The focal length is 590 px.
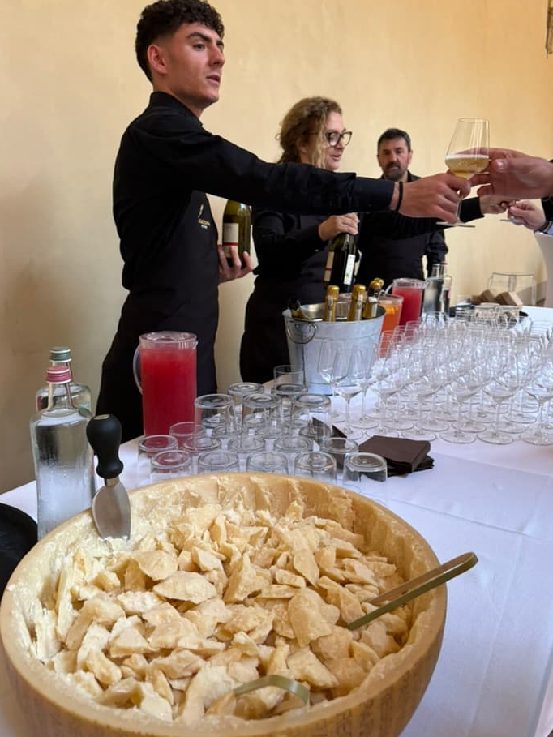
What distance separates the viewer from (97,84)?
2036mm

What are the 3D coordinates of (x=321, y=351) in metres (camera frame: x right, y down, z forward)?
(0.11, -0.04, 1.40)

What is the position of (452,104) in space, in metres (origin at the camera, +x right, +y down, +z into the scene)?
(1.51, -2.26, 5.00)

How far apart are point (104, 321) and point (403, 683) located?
6.43 ft

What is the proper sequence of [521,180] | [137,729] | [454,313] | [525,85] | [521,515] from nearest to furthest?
[137,729] → [521,515] → [521,180] → [454,313] → [525,85]

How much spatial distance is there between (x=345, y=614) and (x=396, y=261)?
8.96 feet

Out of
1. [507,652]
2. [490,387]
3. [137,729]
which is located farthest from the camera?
[490,387]

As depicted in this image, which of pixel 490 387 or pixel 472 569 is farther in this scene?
pixel 490 387

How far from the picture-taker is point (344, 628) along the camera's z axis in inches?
22.3

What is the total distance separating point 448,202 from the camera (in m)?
1.46

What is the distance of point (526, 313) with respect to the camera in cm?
273

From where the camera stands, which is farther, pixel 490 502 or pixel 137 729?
pixel 490 502

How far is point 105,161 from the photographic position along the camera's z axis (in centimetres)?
211

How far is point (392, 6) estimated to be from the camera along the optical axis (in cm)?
385

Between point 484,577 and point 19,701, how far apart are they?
21.8 inches

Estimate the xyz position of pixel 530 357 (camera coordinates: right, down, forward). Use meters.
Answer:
(0.64, -0.03, 1.47)

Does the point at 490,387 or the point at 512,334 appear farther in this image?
the point at 512,334

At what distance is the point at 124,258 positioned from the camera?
1.75 metres

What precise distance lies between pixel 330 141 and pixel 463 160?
0.86 m

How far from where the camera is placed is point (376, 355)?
1.65m

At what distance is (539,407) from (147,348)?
0.92 meters

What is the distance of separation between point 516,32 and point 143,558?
7.13 m

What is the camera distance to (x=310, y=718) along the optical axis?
1.39ft
